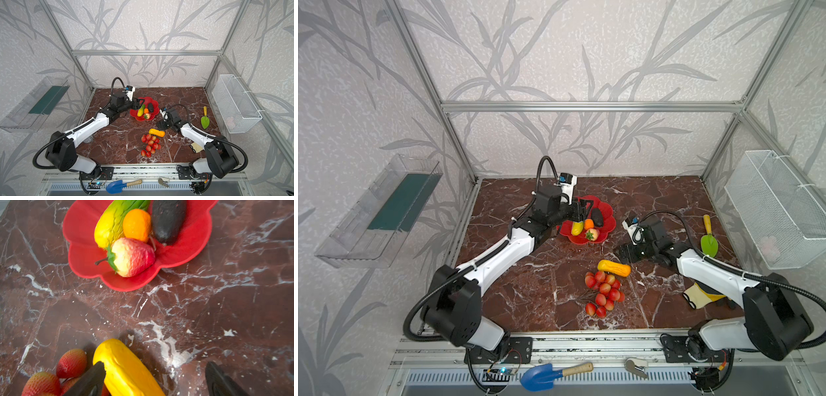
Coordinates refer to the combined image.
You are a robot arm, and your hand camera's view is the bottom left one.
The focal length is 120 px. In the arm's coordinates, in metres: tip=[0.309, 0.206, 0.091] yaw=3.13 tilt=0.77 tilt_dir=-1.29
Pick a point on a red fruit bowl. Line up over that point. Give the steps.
Red fruit bowl: pixel (195, 234)
Spot straight below the gripper: (167, 351)
Gap right in the picture ≈ 0.049 m
Gap up in the picture ≈ 0.145 m
Picture right, in the arm's axes = (cos(yaw), sin(yaw)) = (cos(3.13), sin(3.13)) = (-1.000, 0.012)
Picture up, in the arm's axes = (-sin(yaw), cos(yaw)) = (-0.012, -1.000)
Move = gap right · picture right + gap up · picture up = 0.049 · (-1.000, 0.012) + 0.145 · (-0.012, -1.000) = (-0.051, -0.144) m
Target = tip + move = (0.309, 0.206) + (-0.051, -0.144) = (0.258, 0.062) m
Length of the move = √((-0.051)² + (-0.144)²) = 0.153 m
Lined up already (within 0.02 m)? 0.153 ≥ 0.02, so no
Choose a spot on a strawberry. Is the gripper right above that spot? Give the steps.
Strawberry: pixel (132, 256)
Spot straight below the gripper: (167, 351)
Gap right in the picture ≈ -0.035 m
Gap up in the picture ≈ 0.117 m
Picture right, in the arm's axes = (cos(yaw), sin(yaw)) = (cos(3.13), sin(3.13)) = (-1.000, 0.012)
Picture up, in the arm's axes = (-sin(yaw), cos(yaw)) = (-0.012, -1.000)
Move = gap right · picture right + gap up · picture up = -0.035 · (-1.000, 0.012) + 0.117 · (-0.012, -1.000) = (0.034, -0.117) m
Target = tip + move = (0.309, 0.206) + (0.034, -0.117) = (0.343, 0.089) m
Length of the move = √(0.034² + (-0.117)²) = 0.122 m
Lined up (within 0.02 m)? 0.122 ≥ 0.02, so no
